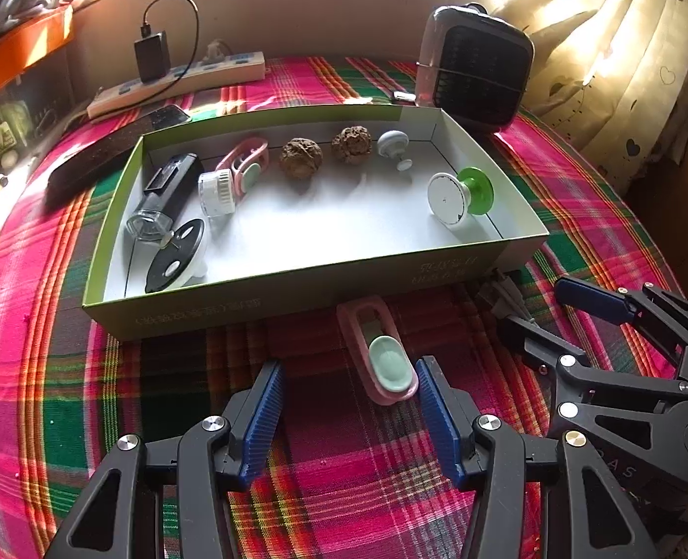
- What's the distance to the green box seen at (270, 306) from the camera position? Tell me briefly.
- I'd estimate 130 mm.
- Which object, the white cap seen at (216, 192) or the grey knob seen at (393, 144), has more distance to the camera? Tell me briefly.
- The grey knob is farther.
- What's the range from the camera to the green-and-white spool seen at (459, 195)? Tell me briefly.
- Around 163 mm.
